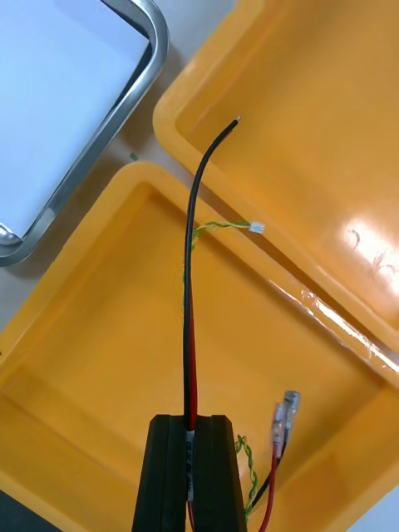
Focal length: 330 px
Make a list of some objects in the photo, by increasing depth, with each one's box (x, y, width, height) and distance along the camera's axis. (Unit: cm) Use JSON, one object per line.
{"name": "metal tray", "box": [0, 0, 169, 267], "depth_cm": 25.4}
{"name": "white paper sheet", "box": [0, 0, 148, 237], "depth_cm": 28.2}
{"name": "yellow plastic tray", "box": [155, 0, 244, 378], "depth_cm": 29.4}
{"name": "yellow plastic tray", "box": [0, 163, 399, 369], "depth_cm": 33.3}

